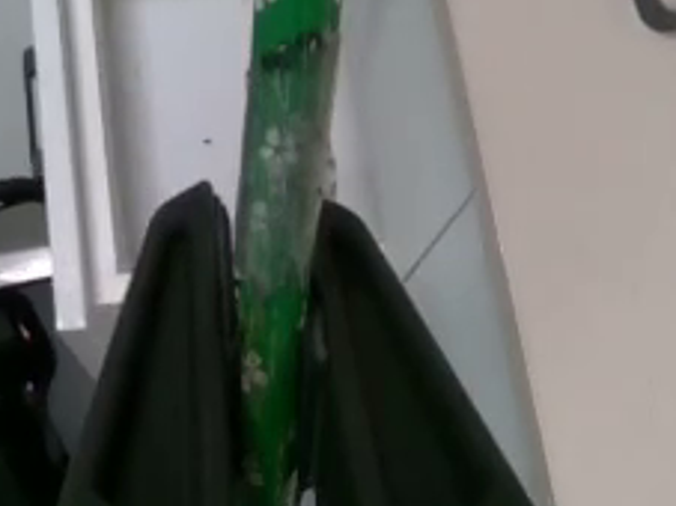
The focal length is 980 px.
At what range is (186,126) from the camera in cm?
74.2

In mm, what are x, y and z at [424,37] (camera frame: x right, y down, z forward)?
(36, -93, 432)

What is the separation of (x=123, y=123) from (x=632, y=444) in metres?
0.52

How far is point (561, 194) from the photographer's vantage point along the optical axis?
0.33m

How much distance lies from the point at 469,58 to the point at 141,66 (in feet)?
1.52

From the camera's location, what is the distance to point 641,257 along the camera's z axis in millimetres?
326

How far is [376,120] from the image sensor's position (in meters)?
0.55

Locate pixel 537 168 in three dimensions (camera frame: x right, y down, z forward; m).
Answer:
(0.063, -0.027, 0.329)

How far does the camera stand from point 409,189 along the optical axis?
0.50 meters

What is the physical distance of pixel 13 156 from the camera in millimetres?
1117

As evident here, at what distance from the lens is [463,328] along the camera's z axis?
0.43m

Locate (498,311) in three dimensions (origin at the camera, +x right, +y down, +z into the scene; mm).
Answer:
(51, 19, 327)

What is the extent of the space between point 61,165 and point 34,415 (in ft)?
1.35

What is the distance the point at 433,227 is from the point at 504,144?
0.431 feet

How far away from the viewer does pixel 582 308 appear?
32.0 cm

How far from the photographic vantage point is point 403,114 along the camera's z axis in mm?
489
